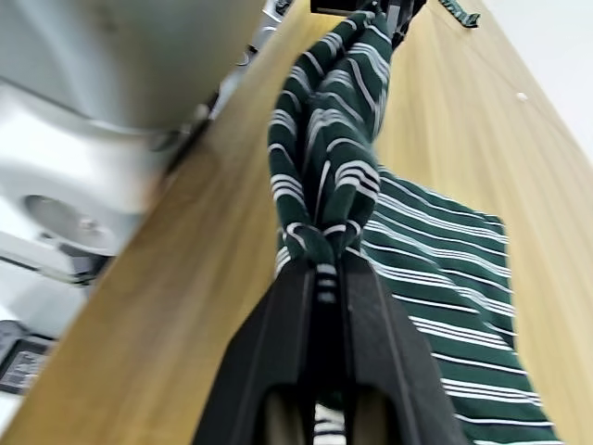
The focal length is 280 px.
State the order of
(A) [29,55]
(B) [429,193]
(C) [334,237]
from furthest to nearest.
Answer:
(B) [429,193] > (A) [29,55] > (C) [334,237]

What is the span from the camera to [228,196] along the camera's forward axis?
0.204 metres

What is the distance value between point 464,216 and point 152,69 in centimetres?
30.9

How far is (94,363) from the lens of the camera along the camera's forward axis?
12.6 cm

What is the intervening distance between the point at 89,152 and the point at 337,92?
0.472 feet

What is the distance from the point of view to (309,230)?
3.22 inches

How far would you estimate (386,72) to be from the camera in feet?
0.496

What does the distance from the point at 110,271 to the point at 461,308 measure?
0.783 feet

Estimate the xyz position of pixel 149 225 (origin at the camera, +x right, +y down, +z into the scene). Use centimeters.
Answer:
(-9.0, -0.8, 16.7)

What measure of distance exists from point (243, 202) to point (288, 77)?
3.74 inches

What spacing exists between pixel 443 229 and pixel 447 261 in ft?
0.135

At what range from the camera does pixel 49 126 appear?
15.0 cm

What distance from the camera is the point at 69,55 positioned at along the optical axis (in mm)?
114

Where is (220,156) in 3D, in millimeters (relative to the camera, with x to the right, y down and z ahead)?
(-62, -64, 219)

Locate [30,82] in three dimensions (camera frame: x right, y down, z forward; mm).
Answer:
(-124, -72, 126)

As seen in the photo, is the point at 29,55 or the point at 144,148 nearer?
the point at 29,55

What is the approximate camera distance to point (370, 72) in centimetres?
14.3

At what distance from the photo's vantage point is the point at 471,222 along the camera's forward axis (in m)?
0.304

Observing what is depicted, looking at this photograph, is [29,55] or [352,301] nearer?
[352,301]

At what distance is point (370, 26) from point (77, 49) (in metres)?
0.151

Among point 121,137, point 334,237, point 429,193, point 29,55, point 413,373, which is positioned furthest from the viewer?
point 429,193

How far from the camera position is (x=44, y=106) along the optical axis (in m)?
0.139
